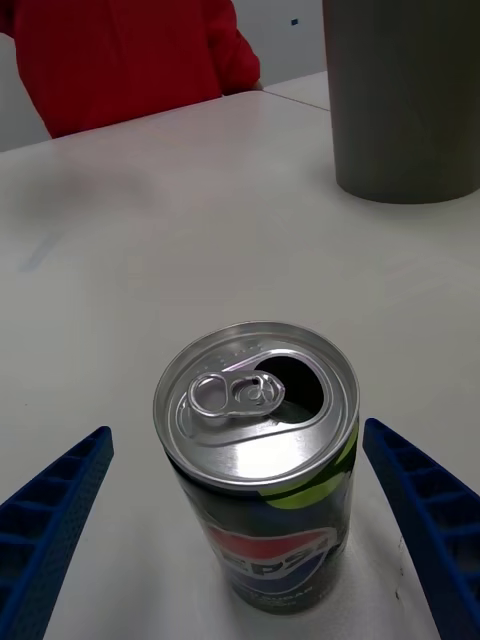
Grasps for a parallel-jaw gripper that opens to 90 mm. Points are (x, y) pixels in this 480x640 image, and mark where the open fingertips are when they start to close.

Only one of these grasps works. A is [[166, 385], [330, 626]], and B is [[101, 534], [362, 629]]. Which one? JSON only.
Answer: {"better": "A", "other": "slips"}

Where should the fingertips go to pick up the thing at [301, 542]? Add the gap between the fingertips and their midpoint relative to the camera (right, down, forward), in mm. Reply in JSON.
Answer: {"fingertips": [[141, 472], [385, 433]], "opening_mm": 74, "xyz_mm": [8, 39, 118]}

